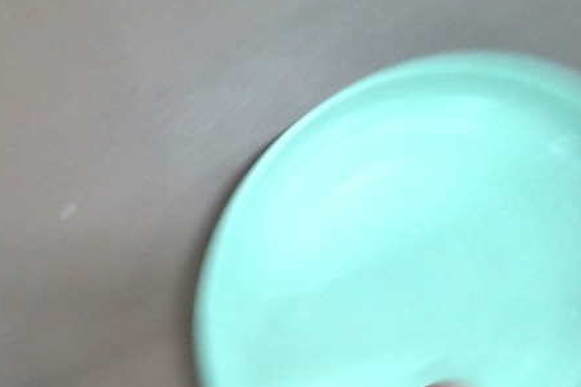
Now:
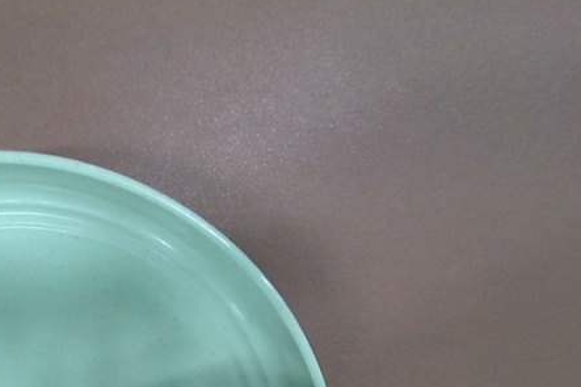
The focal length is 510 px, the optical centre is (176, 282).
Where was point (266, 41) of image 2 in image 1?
out of view
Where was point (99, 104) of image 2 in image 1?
[459, 24]
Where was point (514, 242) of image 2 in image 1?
out of view
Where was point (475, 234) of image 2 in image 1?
out of view
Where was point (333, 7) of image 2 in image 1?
out of view
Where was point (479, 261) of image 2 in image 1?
out of view
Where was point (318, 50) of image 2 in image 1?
out of view
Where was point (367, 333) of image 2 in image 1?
out of view
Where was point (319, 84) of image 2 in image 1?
out of view
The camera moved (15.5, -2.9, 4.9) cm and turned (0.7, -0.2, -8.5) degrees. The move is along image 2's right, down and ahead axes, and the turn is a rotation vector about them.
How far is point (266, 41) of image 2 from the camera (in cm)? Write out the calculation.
Same point in image 1: out of view, so can't triangulate
Depth by eye ≈ 15.7 cm
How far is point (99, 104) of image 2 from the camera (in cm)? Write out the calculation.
Same point in image 1: (459, 24)
Lens distortion: small
Without the rotation = (459, 24) rotated by (-0.7, 0.2, 8.5) degrees = (494, 76)
Disparity in x = 494 − 99 = 395 px
Pixels from centre = 494 − 176 = 318 px
Depth = (focal length × move right − pixels from centre × move ahead) / disparity = (510 × 15.5 − 318 × 4.9) / 395 = (7905 − 1558.2) / 395 = 6346.8 / 395 = 16.1 cm
